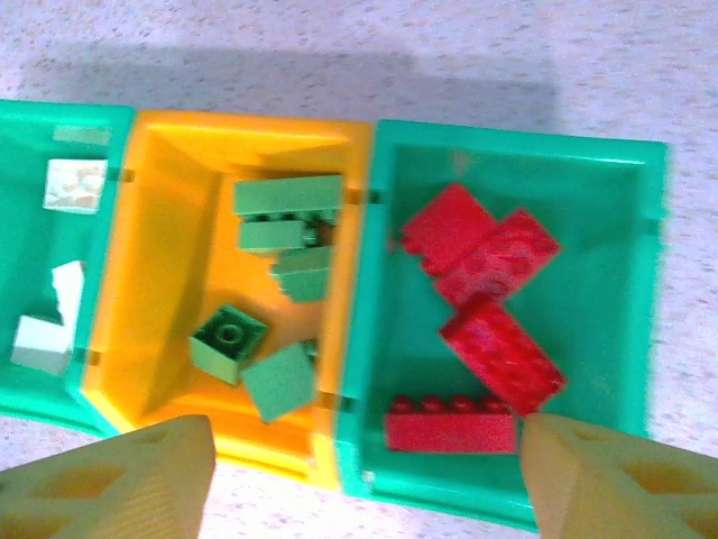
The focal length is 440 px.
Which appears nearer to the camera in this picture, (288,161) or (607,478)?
(607,478)

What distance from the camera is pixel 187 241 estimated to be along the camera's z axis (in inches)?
10.28

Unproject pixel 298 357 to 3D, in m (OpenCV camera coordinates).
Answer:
(-0.033, 0.045, 0.236)

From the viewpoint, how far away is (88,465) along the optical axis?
0.07 meters

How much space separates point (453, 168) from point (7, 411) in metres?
0.29

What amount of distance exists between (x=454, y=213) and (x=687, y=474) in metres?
0.17

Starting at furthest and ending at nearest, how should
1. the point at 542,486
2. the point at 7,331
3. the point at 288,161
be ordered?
the point at 7,331 > the point at 288,161 > the point at 542,486

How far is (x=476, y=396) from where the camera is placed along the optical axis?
24.3 centimetres

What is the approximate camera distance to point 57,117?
0.754ft

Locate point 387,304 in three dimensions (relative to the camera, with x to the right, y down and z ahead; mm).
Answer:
(16, 18, 257)

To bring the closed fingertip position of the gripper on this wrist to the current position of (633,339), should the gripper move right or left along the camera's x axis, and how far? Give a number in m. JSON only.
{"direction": "right", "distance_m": 0.106}

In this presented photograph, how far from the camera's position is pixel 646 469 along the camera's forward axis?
7.0 cm

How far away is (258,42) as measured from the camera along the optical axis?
29.5cm

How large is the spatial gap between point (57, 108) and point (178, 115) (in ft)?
0.24

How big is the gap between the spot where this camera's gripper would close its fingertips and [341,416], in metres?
0.10

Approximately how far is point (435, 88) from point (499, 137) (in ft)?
0.34

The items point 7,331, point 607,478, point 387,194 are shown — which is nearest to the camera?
point 607,478

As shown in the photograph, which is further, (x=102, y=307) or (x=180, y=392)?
(x=180, y=392)

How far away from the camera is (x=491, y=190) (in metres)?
0.23

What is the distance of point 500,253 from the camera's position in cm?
23.0

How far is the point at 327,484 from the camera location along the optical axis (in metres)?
0.22

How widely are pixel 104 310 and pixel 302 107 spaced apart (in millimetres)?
170

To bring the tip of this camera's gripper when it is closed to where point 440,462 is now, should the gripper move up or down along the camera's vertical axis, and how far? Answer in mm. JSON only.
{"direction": "down", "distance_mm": 59}

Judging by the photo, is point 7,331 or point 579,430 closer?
point 579,430

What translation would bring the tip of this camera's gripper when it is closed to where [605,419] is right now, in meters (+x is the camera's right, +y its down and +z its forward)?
(0.102, 0.027, 0.091)

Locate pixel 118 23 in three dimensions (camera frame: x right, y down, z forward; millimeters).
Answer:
(-175, -182, 314)

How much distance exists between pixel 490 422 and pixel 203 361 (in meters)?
0.16
